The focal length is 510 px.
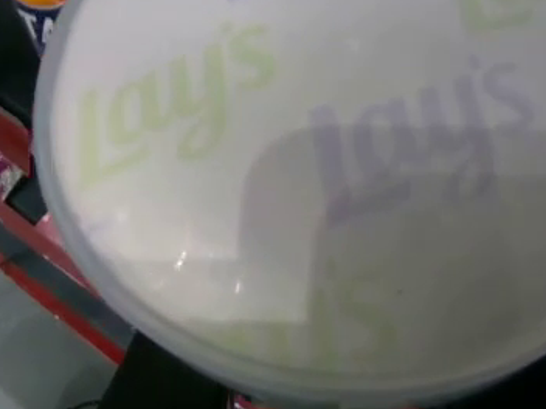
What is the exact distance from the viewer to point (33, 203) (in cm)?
83.0

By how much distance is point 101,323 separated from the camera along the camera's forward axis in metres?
1.160

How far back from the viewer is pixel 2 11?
1.500ft

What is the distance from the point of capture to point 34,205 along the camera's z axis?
0.828 metres

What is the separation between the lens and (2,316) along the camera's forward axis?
1237 mm

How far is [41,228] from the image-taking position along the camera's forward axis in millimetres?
808
